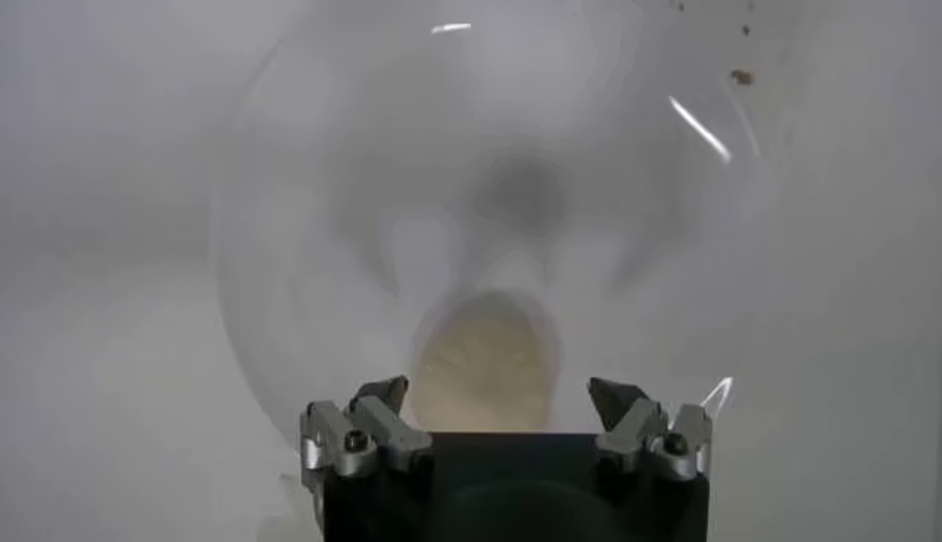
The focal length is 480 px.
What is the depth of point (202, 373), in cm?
27.6
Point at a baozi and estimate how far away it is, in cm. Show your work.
Location: (484, 358)
Edges: (418, 362), (552, 362)
Apparent span = 552 - 418 = 134 px
True span: about 8.0 cm
Depth = focal length * true span / apparent span = 480 * 8.0 / 134 = 28.7 cm
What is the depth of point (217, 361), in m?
0.276
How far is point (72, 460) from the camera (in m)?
0.270
